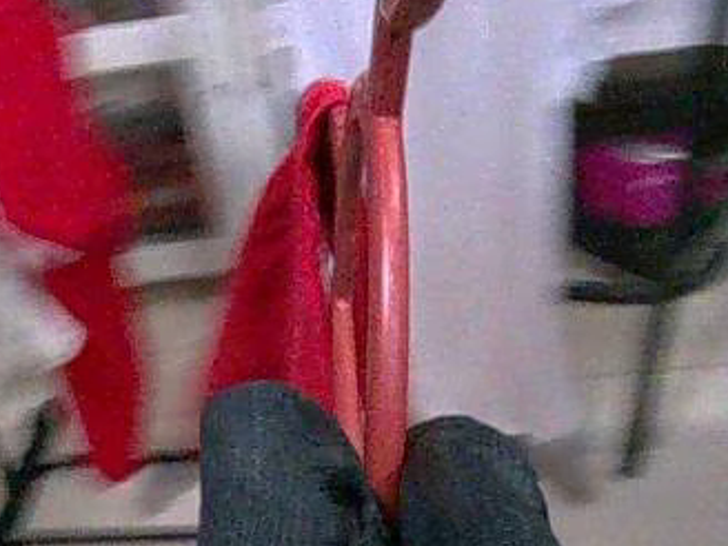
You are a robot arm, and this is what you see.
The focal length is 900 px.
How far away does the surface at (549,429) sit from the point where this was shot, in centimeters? 87.7 cm
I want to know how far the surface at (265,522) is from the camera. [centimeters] 6.5 cm
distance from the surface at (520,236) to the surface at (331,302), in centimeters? 70.0 cm
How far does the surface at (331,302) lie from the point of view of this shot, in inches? 5.2 in
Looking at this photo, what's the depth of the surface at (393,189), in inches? 4.0 in
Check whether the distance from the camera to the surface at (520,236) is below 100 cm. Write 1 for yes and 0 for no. 1
